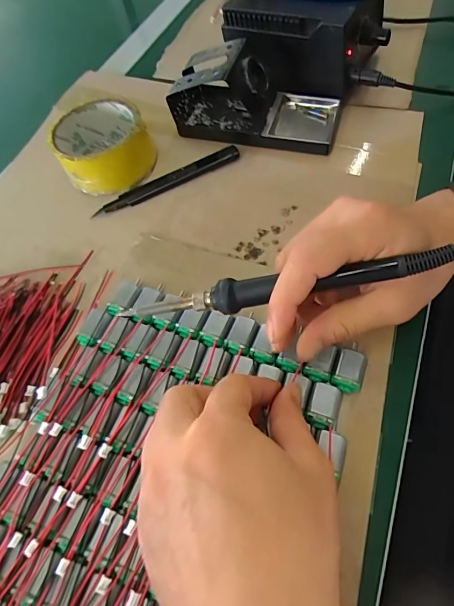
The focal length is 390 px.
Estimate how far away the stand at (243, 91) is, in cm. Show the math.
Edge pixels: (170, 87), (341, 110)
Actual size: about 17.2 cm
Apparent size = sqrt((341 - 170)^2 + (110 - 87)^2) = 173 px
Distance = focal length * actual size / apparent size = 390 * 17.2 / 173 = 38.8 cm
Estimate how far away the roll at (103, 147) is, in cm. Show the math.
Edge pixels: (82, 104), (125, 190)
Actual size: about 9.4 cm
Apparent size = sqrt((125 - 82)^2 + (190 - 104)^2) = 96 px
Distance = focal length * actual size / apparent size = 390 * 9.4 / 96 = 38.2 cm
